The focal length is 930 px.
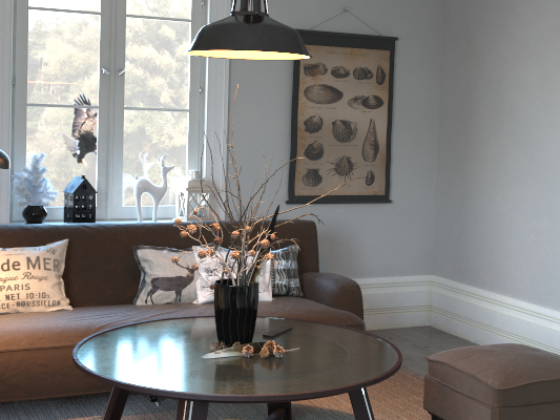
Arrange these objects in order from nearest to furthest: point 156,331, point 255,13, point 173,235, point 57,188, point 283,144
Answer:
point 255,13, point 156,331, point 173,235, point 57,188, point 283,144

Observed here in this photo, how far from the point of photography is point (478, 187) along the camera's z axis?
6.11 meters

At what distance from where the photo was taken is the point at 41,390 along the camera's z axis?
13.9ft

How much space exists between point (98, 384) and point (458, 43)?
3.43 metres

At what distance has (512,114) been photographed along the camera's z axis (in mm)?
5770

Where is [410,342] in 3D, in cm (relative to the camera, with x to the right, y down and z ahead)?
(85, 86, 607)

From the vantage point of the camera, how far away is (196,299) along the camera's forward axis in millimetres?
4989

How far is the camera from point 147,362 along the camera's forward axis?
3539 mm

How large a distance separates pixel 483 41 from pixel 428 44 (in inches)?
20.1

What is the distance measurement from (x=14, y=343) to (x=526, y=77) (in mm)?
3353

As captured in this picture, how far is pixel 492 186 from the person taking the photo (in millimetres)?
5972

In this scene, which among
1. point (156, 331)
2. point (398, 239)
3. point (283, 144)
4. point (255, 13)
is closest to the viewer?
point (255, 13)

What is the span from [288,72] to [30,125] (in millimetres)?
1655

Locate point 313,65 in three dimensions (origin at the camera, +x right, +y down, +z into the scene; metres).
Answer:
(0.22, -0.94, 6.04)

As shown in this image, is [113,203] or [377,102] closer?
[113,203]

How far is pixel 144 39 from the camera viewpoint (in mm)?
5666

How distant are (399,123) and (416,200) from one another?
0.56 metres

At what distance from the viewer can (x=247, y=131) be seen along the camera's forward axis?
5948 mm

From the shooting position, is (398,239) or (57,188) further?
(398,239)

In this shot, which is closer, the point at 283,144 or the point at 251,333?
the point at 251,333

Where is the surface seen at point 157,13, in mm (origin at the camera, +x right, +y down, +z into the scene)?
(-751, -1206, 5680)

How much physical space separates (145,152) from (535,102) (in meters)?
2.39

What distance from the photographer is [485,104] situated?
6.02 m
